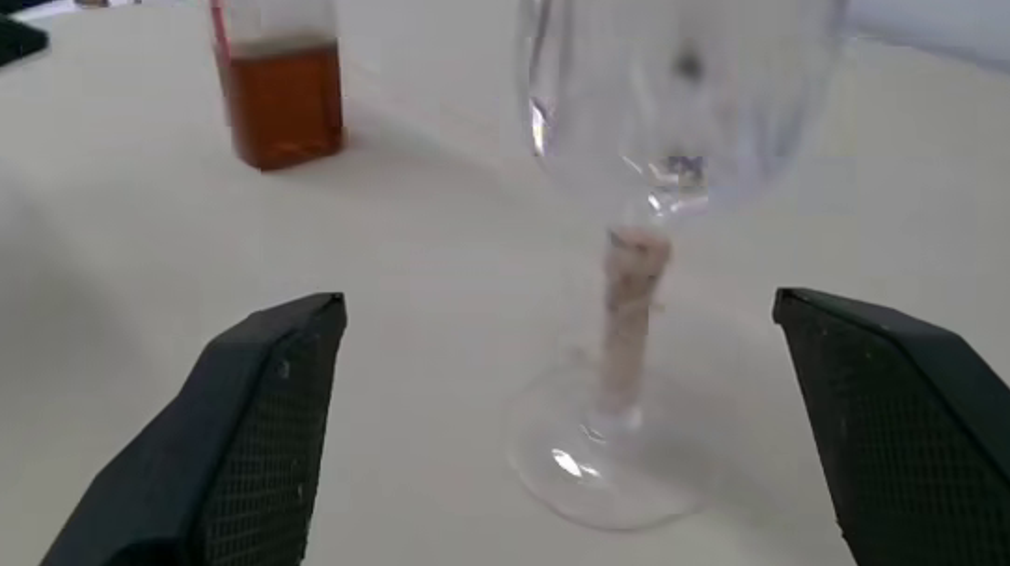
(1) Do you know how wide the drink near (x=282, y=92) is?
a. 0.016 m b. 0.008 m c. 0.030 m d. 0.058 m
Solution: d.
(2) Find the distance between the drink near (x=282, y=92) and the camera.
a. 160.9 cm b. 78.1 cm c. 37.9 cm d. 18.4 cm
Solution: c.
